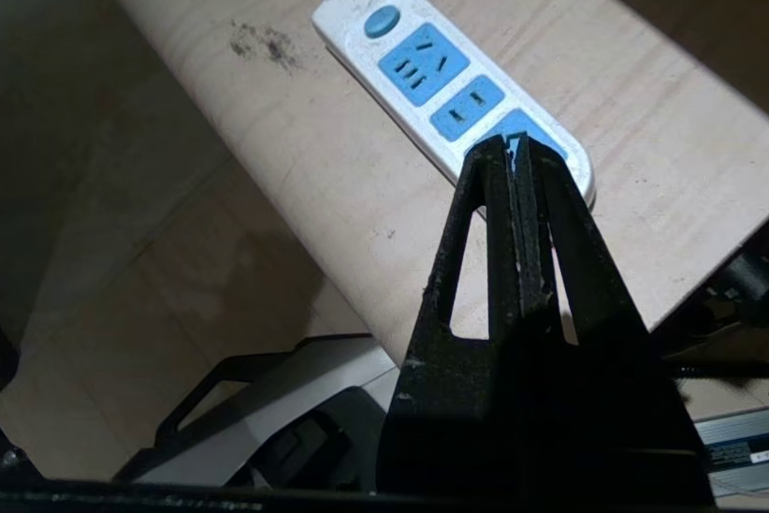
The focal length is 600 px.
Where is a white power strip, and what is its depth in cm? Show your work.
Location: (453, 99)
Endpoints: (418, 145), (494, 63)
Apparent size = √((494 − 418)² + (145 − 63)²) = 112 px
Actual size ≈ 5.6 cm
Distance = focal length × actual size ÷ apparent size = 600 × 5.6 ÷ 112 = 30.0 cm
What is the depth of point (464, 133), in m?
0.282
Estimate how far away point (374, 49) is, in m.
0.308
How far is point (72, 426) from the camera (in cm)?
111.6
